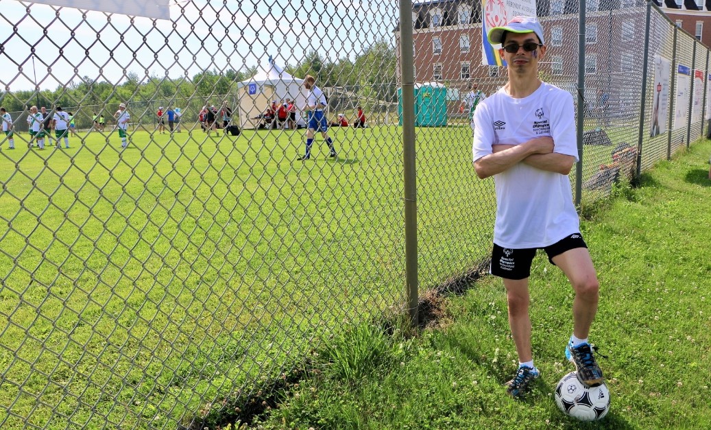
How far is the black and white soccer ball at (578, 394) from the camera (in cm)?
263.9
